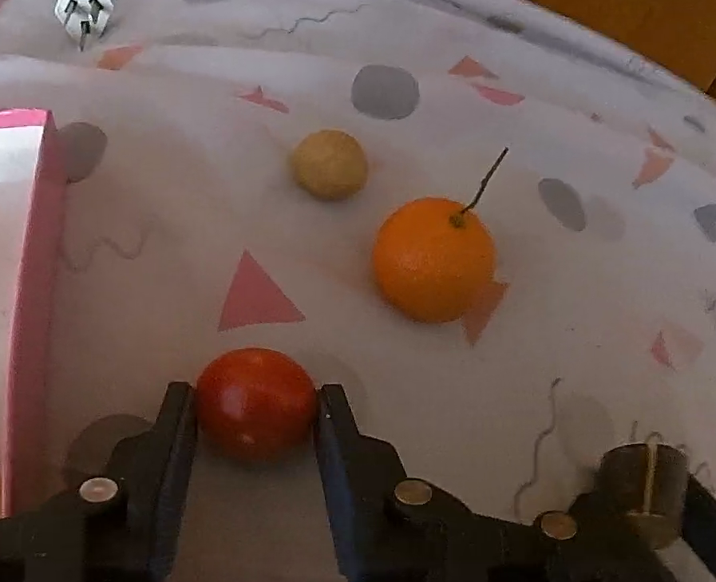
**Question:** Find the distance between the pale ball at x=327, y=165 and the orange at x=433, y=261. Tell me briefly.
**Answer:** roughly 5.2 cm

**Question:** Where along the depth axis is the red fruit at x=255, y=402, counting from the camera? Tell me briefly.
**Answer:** Approximately 10.8 cm.

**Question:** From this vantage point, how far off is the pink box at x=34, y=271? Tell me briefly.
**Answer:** Roughly 10.9 cm.

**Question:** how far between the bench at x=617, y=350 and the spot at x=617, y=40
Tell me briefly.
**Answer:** Looks like 29.5 cm.

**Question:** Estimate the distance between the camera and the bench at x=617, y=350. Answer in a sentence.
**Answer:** I'd estimate 18.6 cm.

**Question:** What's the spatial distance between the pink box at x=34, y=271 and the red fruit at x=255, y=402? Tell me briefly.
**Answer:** Around 6.9 cm.

